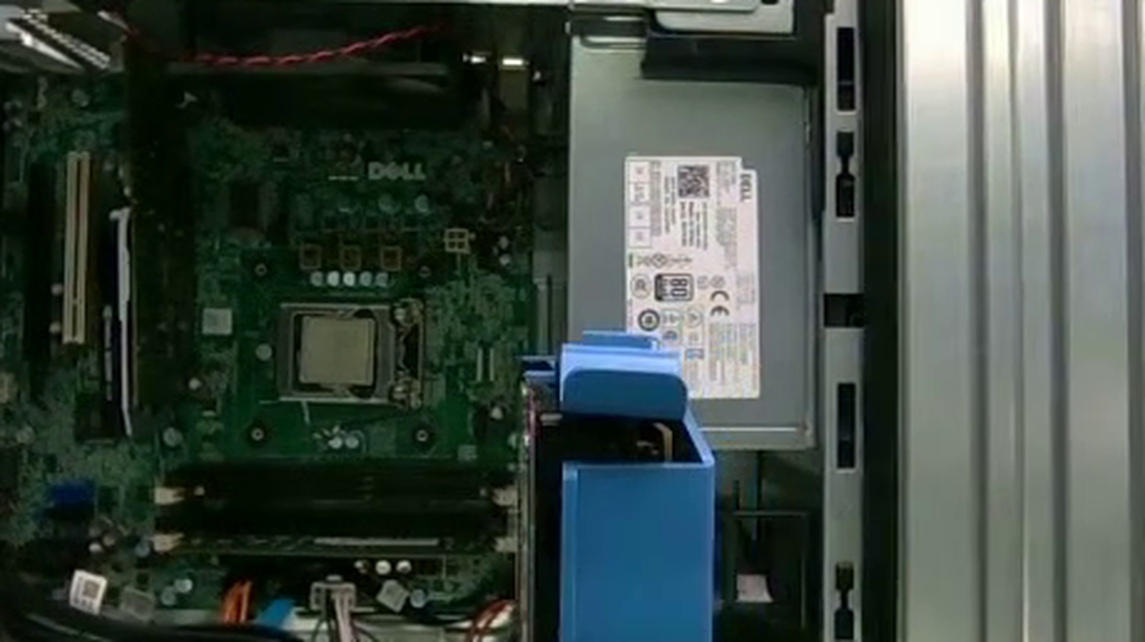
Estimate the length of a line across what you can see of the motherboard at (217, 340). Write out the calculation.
Real span ≈ 23.8 cm
Endpoints: (0, 331), (523, 353)
Apparent span = √((523 − 0)² + (353 − 331)²) = 523 px
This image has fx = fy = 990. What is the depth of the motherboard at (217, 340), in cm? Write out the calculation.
Depth = focal length × real span / apparent span = 990 × 23.8 / 523 = 45.1 cm
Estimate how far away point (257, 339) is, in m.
0.45
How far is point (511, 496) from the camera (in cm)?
43.5
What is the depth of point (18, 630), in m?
0.38
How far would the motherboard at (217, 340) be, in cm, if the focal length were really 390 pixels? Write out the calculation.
Depth = focal length × real span / apparent span = 390 × 23.8 / 523 = 17.7 cm
